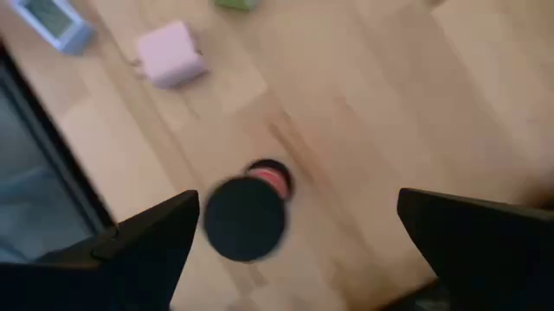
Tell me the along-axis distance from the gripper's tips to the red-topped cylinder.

Around 0.028 m.

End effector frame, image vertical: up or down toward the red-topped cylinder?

Down.

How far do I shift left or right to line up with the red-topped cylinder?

0.025 m to the left.

